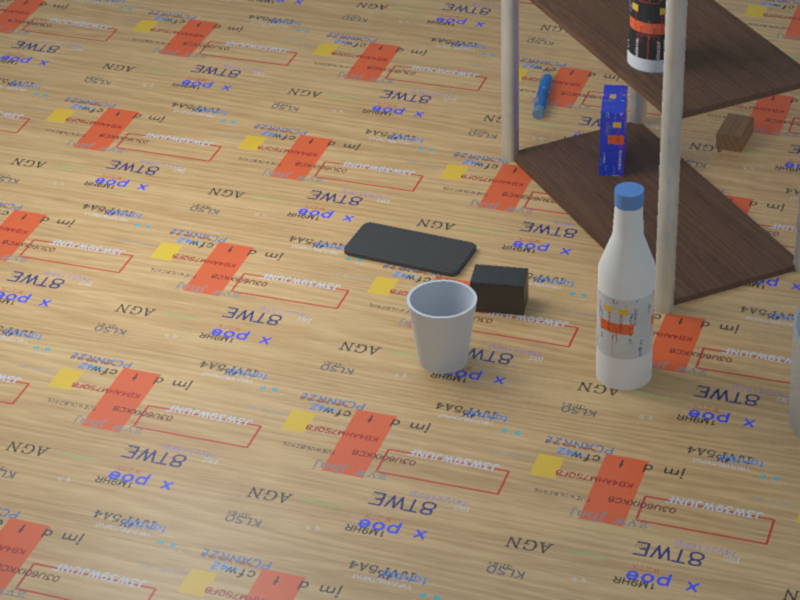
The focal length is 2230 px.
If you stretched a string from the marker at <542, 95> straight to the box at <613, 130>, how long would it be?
0.22 m
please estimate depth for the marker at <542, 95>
2.91 m
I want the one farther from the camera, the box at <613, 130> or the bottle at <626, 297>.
The box
